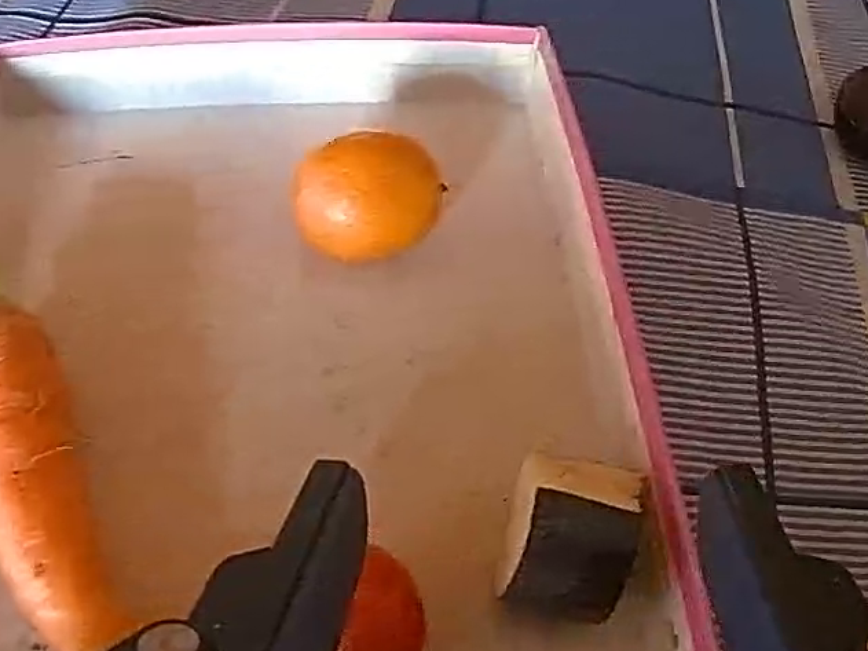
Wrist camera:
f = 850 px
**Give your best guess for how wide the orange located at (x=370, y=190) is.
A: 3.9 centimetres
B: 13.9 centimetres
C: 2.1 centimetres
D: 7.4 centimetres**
A

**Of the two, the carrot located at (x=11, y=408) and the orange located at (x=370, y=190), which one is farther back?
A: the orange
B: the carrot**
A

